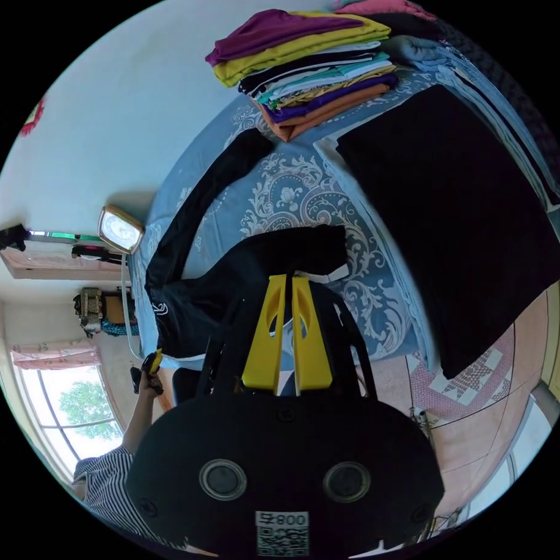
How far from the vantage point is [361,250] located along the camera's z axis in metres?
0.269

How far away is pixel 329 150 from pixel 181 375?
35.90 inches

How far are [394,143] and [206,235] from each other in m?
0.542

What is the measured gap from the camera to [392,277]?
239mm

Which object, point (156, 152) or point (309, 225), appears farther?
point (156, 152)

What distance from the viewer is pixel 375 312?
251mm

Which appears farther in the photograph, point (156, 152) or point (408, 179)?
point (156, 152)

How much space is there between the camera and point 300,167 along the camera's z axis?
0.337m

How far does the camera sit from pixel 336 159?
0.234 metres

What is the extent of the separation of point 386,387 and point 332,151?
105.1cm

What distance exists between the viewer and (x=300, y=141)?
0.335m

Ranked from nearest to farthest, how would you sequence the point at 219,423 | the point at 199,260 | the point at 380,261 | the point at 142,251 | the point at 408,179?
the point at 219,423 < the point at 408,179 < the point at 380,261 < the point at 199,260 < the point at 142,251

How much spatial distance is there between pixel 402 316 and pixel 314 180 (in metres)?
0.303

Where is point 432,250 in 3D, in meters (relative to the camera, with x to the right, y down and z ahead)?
(0.183, -0.037, 0.157)

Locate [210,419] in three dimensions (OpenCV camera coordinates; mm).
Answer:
(-23, 45, 42)

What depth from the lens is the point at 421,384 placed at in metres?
0.604

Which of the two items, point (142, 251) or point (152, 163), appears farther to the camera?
point (142, 251)

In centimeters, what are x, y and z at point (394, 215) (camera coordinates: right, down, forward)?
(14.6, -8.3, 18.3)

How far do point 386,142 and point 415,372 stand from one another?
3.206 feet

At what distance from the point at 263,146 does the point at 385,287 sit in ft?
1.445

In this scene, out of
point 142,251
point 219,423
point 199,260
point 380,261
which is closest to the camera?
point 219,423

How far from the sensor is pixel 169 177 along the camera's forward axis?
784 millimetres

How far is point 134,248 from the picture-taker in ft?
3.574
